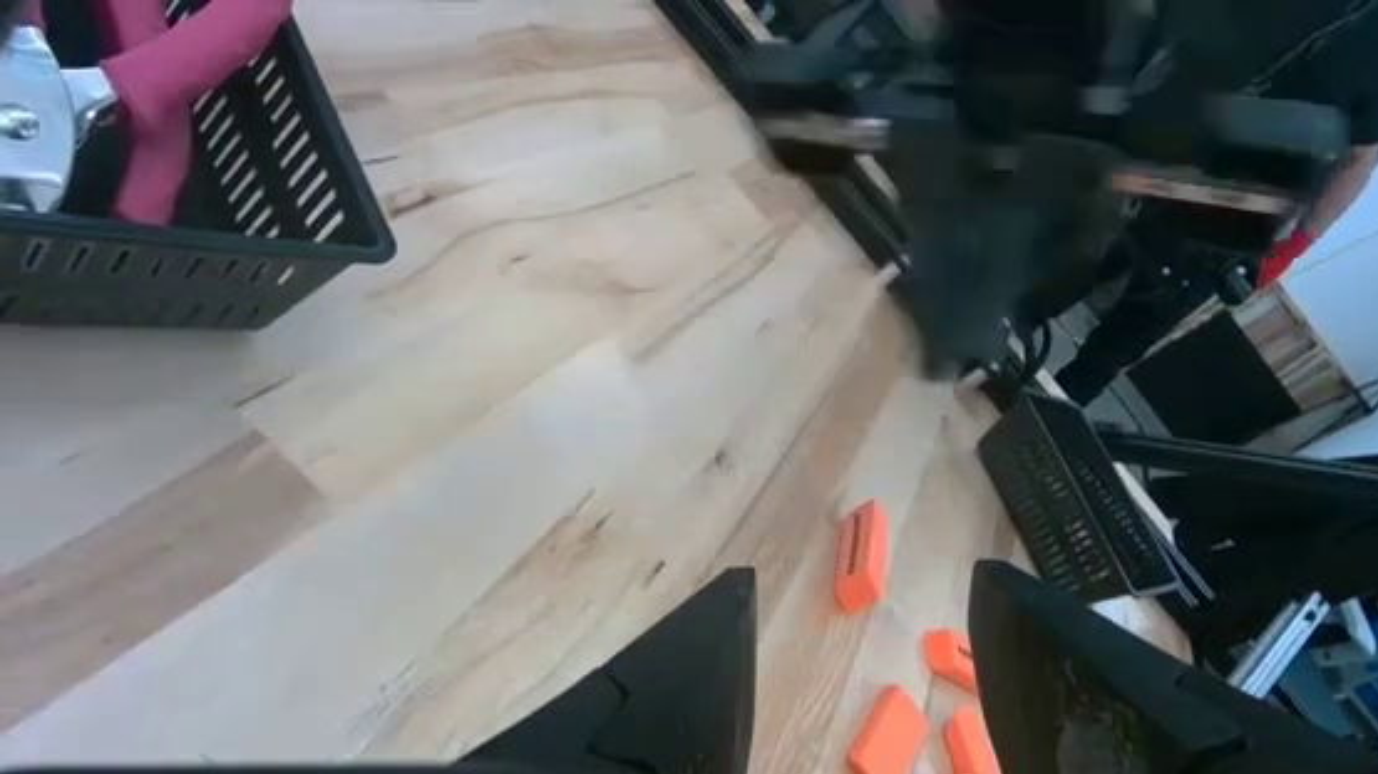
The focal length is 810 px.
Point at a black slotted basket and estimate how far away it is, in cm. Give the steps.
Position in the image: (1073, 509)
Edge pixels: (1017, 403), (1117, 594)
Span in pixels = sqrt((1117 - 1017)**2 + (594 - 403)**2) = 216 px
Physical span ~ 14.1 cm
Depth = focal length * physical span / span in pixels = 810 * 14.1 / 216 = 52.9 cm
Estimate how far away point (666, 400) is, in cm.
35.1
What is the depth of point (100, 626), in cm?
17.1
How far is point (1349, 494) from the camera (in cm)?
59.5
